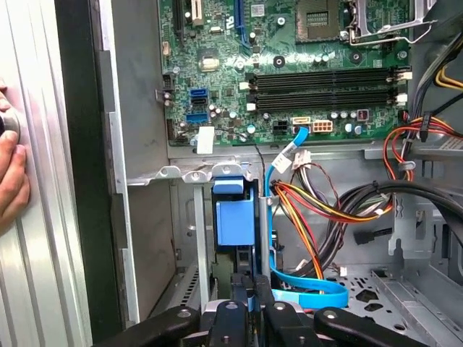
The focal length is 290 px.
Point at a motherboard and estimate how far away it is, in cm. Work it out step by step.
Pixel: (256, 70)
Opposite edges: (163, 73), (409, 69)
Size in the image = sqrt((409 - 163)^2 + (73 - 69)^2) = 246 px
True size ≈ 23.8 cm
Distance = focal length * true size / size in the image = 290 * 23.8 / 246 = 28.1 cm
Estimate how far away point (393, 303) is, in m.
0.255
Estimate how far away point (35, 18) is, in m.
0.322
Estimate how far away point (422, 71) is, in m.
0.281
